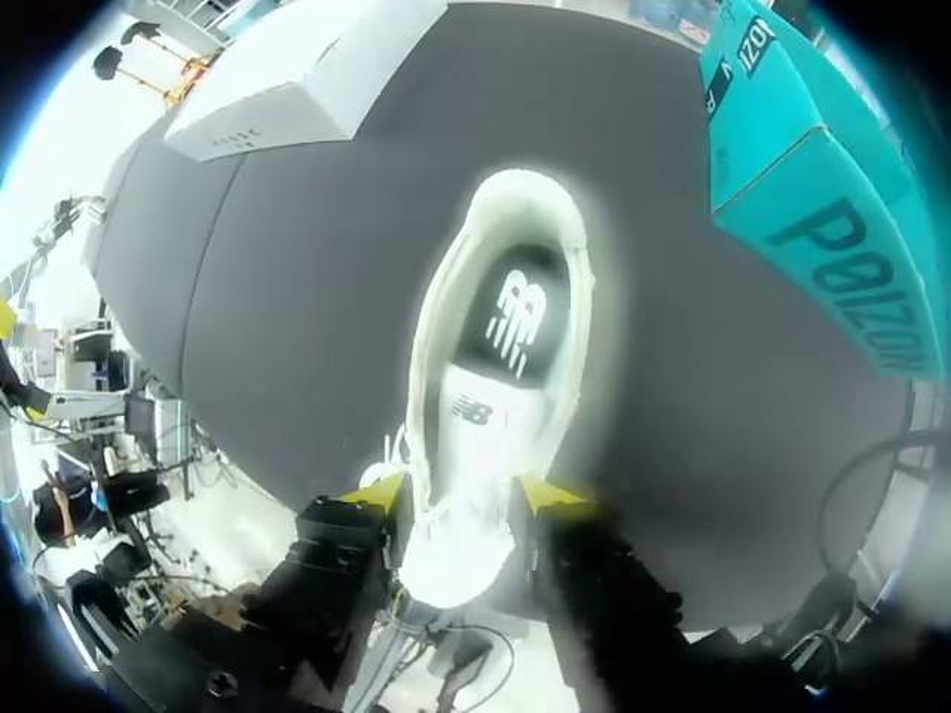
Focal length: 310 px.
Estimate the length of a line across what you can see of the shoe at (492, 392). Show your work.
Real size ≈ 7.8 cm
Edges: (411, 364), (571, 419)
Size in pixels = √((571 - 411)² + (419 - 364)²) = 169 px
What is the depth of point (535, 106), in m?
0.211
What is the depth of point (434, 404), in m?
0.150
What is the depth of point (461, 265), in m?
0.148
